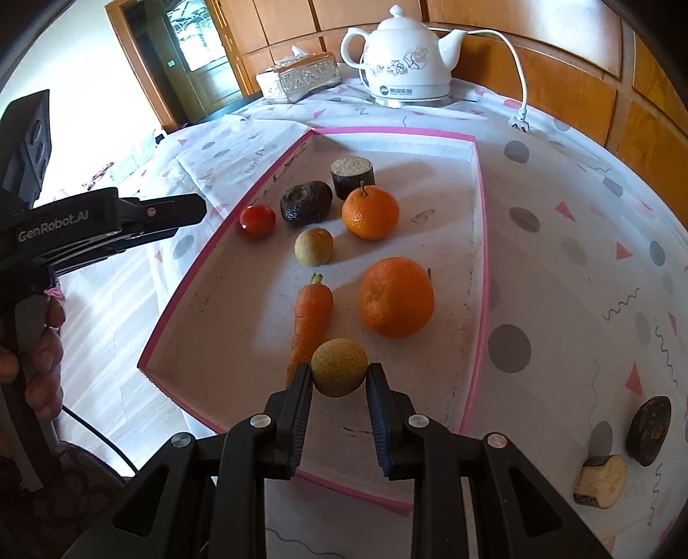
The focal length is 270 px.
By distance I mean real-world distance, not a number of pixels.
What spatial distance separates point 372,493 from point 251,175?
328 millimetres

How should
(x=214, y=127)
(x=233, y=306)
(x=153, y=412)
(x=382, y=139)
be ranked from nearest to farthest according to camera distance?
(x=233, y=306) → (x=382, y=139) → (x=214, y=127) → (x=153, y=412)

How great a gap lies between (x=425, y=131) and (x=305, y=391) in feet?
0.862

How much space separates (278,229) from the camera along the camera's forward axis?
0.688ft

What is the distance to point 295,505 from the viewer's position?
10.8cm

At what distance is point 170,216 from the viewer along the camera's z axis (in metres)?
0.113

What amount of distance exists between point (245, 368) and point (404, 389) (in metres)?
0.094

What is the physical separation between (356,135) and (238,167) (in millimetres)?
170

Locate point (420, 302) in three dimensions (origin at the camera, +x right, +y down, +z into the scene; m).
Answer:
(0.038, 0.001, 0.117)

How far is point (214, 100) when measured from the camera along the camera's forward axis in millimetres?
2703

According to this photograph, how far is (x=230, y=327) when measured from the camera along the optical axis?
17.0cm

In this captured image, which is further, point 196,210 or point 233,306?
point 233,306

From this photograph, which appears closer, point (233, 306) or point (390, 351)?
point (390, 351)

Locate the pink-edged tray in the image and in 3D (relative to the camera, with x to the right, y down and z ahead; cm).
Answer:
(482, 275), at (7.7, -1.3, 12.6)

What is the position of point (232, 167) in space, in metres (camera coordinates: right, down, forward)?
(-0.147, -0.186, 0.318)

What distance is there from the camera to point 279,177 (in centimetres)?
23.6

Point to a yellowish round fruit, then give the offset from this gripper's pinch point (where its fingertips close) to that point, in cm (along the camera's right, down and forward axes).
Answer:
(339, 372), offset (-0.1, -0.6, -2.1)

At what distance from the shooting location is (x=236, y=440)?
0.214 ft

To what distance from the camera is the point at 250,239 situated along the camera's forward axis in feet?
0.682
